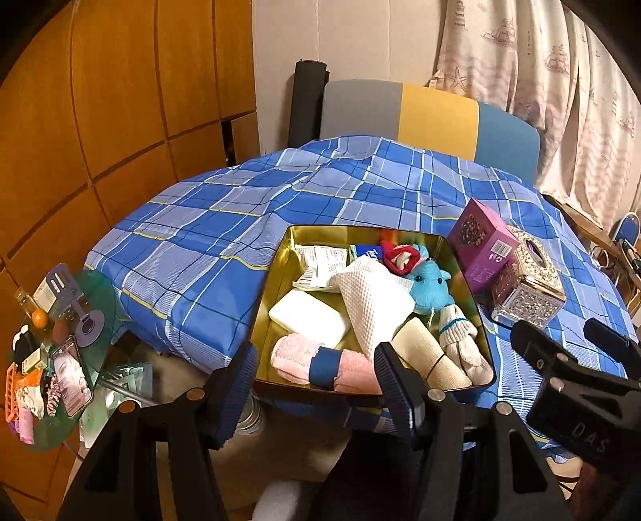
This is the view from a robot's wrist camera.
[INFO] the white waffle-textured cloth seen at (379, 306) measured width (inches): 3.8
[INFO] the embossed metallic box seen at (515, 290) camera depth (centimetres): 26.4
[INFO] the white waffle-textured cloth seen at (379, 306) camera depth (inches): 10.4
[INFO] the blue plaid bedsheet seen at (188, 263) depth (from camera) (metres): 0.429
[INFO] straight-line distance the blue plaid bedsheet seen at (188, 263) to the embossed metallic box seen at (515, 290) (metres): 0.555
